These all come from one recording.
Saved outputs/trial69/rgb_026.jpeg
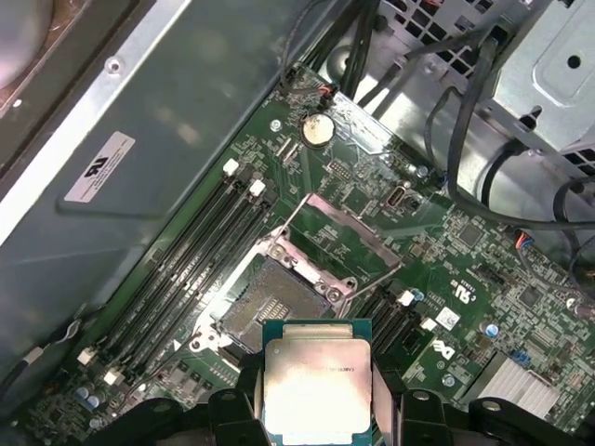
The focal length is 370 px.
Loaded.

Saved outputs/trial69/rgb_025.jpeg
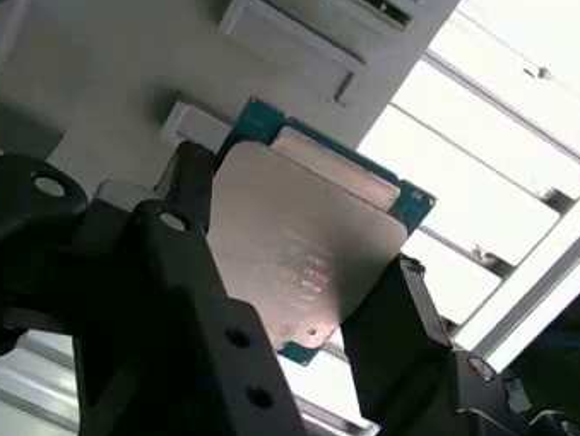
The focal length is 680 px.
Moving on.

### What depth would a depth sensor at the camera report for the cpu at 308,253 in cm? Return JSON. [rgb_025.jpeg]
{"estimate_cm": 14.3}

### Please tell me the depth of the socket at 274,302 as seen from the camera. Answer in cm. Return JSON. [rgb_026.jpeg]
{"estimate_cm": 24.2}

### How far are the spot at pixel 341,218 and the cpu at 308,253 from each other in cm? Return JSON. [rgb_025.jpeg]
{"estimate_cm": 1.1}

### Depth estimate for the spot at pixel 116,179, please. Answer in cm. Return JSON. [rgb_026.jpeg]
{"estimate_cm": 14.7}

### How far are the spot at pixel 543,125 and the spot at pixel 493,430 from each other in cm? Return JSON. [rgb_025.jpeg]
{"estimate_cm": 22.5}

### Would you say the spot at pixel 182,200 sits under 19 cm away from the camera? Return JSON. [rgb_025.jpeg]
{"estimate": true}

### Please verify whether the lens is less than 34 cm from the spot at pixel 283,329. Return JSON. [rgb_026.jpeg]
{"estimate": true}

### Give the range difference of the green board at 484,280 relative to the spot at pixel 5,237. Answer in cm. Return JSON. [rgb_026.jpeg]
{"estimate_cm": 15.3}

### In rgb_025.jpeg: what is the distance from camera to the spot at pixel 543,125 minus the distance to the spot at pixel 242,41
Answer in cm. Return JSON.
{"estimate_cm": 4.2}

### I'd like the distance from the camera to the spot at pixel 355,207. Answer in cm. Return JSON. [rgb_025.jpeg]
{"estimate_cm": 13.8}

